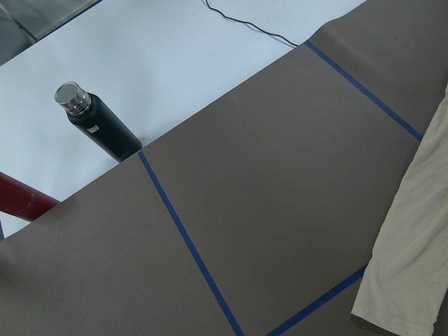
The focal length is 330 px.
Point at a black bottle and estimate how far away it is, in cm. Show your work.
Position in the image: (87, 112)
Opposite edges: (84, 133), (109, 109)
Apparent size = √((109 − 84)² + (133 − 109)²) = 35 px
Physical size ≈ 6.6 cm
Distance = focal length × physical size ÷ apparent size = 330 × 6.6 ÷ 35 = 62.2 cm
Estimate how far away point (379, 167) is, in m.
0.51
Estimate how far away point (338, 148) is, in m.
0.55
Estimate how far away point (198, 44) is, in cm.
87.6
